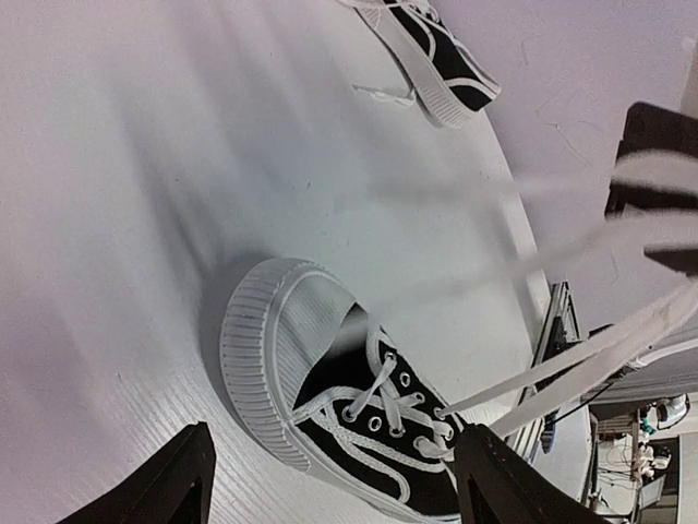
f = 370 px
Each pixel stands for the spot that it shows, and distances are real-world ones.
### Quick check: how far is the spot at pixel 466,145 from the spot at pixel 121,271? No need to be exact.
Approximately 46 centimeters

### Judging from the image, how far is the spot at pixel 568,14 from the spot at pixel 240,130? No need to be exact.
Approximately 60 centimeters

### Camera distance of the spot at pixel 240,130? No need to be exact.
Approximately 22 centimeters

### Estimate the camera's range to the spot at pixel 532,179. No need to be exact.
Approximately 62 centimeters

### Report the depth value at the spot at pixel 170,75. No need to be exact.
Approximately 19 centimeters

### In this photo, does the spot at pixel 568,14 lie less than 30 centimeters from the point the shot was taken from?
Nope

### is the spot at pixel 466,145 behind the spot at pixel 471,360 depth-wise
Yep

